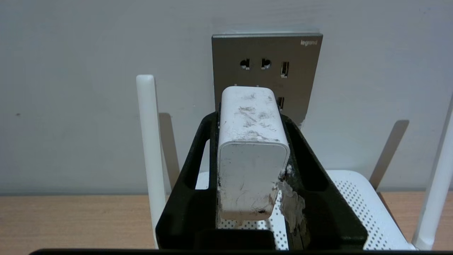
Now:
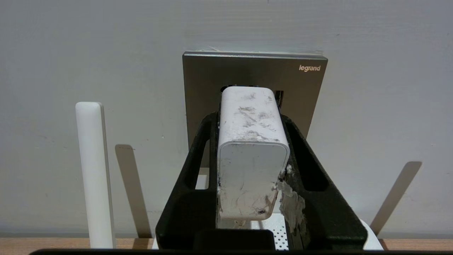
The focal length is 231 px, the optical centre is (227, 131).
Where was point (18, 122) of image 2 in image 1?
[84, 98]
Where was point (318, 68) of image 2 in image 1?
[315, 42]
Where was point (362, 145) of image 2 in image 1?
[357, 107]
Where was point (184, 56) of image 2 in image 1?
[212, 38]
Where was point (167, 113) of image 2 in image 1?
[198, 85]
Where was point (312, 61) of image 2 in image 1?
[310, 37]
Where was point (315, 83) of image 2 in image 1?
[314, 56]
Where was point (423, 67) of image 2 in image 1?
[402, 37]
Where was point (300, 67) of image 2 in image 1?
[301, 42]
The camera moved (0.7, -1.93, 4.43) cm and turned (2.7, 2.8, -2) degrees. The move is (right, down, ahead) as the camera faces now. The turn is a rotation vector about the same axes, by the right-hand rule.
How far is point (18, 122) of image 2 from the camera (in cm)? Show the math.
Same point in image 1: (84, 98)
Lens distortion: small
With the camera's turn undone = (84, 98) rotated by (-2.7, -2.8, 2) degrees = (70, 103)
Parallax in x = 70 − 18 = 52 px
Pixels from centre = 70 − 227 = -157 px
Depth = (focal length × move right − pixels from centre × move ahead) ÷ parallax = (231 × 0.7 − (-157) × 4.43) ÷ 52 = (161.7 − (-695.51)) ÷ 52 = 857.21 ÷ 52 = 16.5 cm
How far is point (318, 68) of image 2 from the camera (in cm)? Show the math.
Same point in image 1: (315, 42)
Lens distortion: small
With the camera's turn undone = (315, 42) rotated by (-2.7, -2.8, 2) degrees = (304, 58)
Parallax in x = 304 − 318 = -14 px
Pixels from centre = 304 − 227 = 77 px
Depth = (focal length × move right − pixels from centre × move ahead) ÷ parallax = (231 × 0.7 − 77 × 4.43) ÷ (-14) = (161.7 − 341.11) ÷ (-14) = -179.41 ÷ (-14) = 12.8 cm
